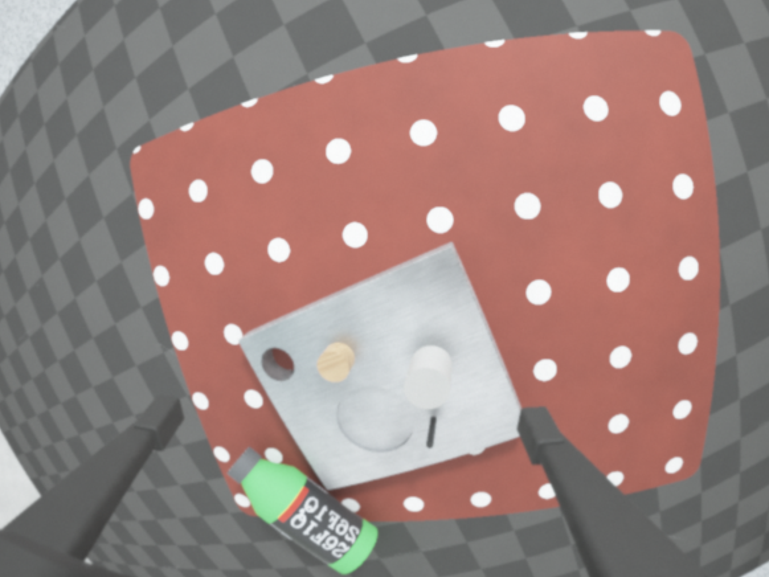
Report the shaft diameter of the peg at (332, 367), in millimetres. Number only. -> 21
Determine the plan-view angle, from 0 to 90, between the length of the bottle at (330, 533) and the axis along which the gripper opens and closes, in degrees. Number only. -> 39
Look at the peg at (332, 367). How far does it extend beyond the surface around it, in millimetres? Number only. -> 15
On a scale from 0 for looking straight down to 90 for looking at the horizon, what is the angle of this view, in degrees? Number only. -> 18
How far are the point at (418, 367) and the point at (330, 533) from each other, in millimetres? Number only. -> 167
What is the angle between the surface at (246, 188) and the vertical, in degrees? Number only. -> 90
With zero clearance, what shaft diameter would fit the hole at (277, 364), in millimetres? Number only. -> 26
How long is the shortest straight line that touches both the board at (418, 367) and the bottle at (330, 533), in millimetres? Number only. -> 7
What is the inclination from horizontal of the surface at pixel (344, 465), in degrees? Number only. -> 0
